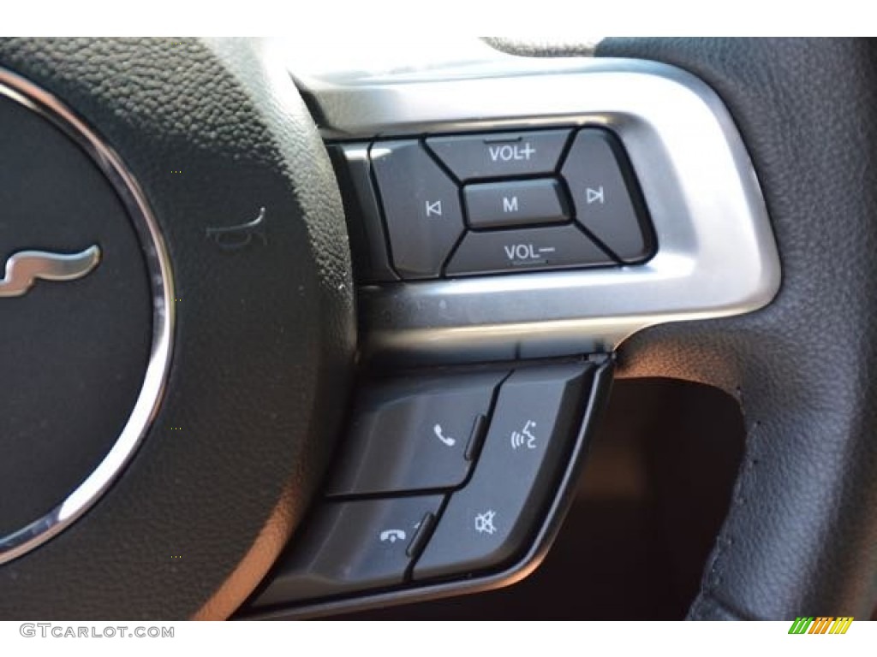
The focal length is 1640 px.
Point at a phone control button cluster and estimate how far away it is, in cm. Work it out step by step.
Location: (438, 479)
Opposite edges: (256, 606), (593, 371)
Size in the image = √((593 - 256)² + (606 - 371)²) = 411 px
True size ≈ 9.2 cm
Distance from the camera = focal length · true size / size in the image = 1640 · 9.2 / 411 = 36.7 cm
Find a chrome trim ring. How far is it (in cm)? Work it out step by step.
Location: (593, 298)
Opposite edges: (324, 134), (769, 228)
Size in the image = √((769 - 324)² + (228 - 134)²) = 455 px
True size ≈ 10.2 cm
Distance from the camera = focal length · true size / size in the image = 1640 · 10.2 / 455 = 36.8 cm
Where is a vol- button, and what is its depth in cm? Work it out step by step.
Location: (525, 251)
Opposite edges: (451, 257), (611, 258)
Size in the image = √((611 - 451)² + (258 - 257)²) = 160 px
True size ≈ 3.6 cm
Distance from the camera = focal length · true size / size in the image = 1640 · 3.6 / 160 = 36.9 cm
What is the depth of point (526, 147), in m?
0.368
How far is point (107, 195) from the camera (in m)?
0.345
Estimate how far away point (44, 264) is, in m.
0.344
